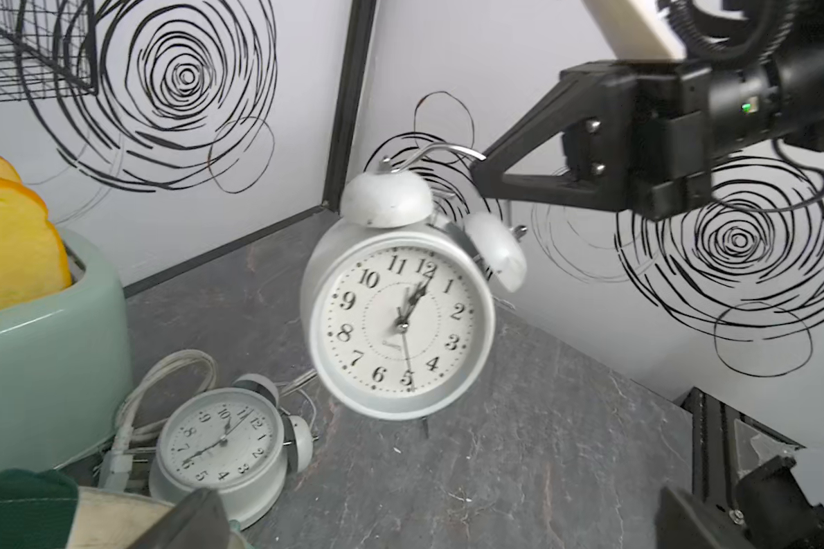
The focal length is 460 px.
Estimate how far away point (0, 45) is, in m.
0.423
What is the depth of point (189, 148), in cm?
63.4
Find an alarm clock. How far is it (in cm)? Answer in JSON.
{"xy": [397, 295], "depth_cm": 25.3}
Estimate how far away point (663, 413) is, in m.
0.677
